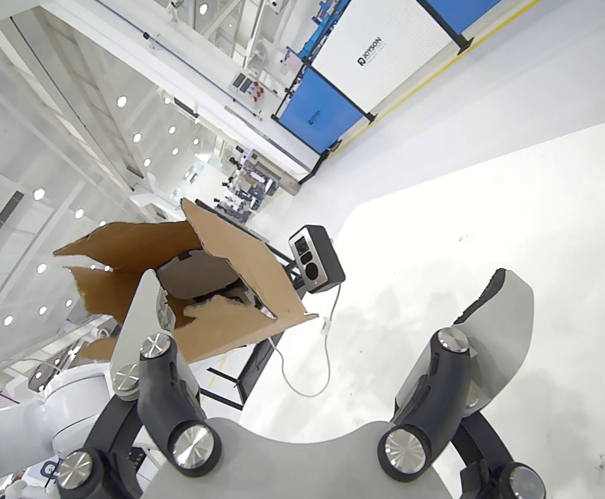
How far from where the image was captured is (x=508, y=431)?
0.20 m

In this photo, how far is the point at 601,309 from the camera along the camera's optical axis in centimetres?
19.2

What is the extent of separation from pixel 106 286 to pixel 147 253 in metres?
0.03

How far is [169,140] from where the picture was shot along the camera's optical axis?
17.553 feet

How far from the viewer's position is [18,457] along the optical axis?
345 mm

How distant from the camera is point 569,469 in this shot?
0.16 metres

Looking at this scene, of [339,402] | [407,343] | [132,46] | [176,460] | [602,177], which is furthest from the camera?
[132,46]

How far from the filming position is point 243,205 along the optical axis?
5.28 metres

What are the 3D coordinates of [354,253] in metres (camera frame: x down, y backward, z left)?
(0.010, -0.615, -0.104)

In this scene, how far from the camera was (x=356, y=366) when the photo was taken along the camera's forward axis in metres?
0.41

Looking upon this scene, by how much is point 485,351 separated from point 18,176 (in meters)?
5.14

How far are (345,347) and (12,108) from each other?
4543 mm

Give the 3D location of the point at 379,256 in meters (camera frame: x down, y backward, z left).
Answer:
(0.014, -0.520, -0.134)

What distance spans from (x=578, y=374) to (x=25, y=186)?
534.1 centimetres

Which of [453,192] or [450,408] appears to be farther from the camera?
[453,192]

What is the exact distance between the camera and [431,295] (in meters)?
0.36

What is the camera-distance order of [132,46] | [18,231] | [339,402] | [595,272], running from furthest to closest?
[18,231] → [132,46] → [339,402] → [595,272]

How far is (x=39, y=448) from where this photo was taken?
35.8 cm

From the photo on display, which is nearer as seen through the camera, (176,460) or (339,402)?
(176,460)

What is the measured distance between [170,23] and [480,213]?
3994 mm

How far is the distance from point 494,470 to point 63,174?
573.8 cm

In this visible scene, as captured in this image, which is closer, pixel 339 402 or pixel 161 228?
pixel 161 228

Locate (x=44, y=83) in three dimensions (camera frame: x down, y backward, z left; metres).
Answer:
(-1.820, -3.006, 2.831)
